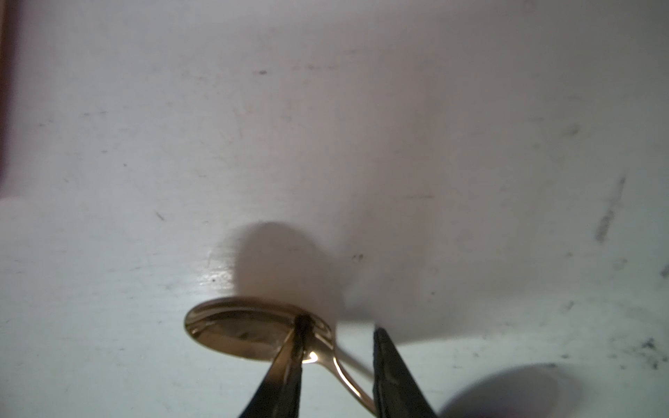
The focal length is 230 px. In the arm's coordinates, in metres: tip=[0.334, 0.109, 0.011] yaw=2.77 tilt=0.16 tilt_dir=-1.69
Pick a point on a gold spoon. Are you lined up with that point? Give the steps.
Gold spoon: at (242, 327)
Spot straight below the gripper: (334, 341)
Error right in the image ≈ -0.037 m
Error up in the image ≈ 0.007 m
Image right, in the arm's axes = (cos(yaw), sin(yaw)) = (cos(2.77), sin(2.77)) = (-0.932, 0.363)
Image up, in the arm's axes = (-sin(yaw), cos(yaw)) = (-0.363, -0.932)
Move = error right × image right + error up × image up = -0.037 × (-0.932, 0.363) + 0.007 × (-0.363, -0.932) = (0.032, -0.020) m
New position = tip + move = (0.334, 0.109) + (0.032, -0.020) = (0.366, 0.089) m
Length of the move = √(0.032² + (-0.020)²) = 0.038 m
Lined up (within 0.02 m)? 0.038 ≥ 0.02, so no
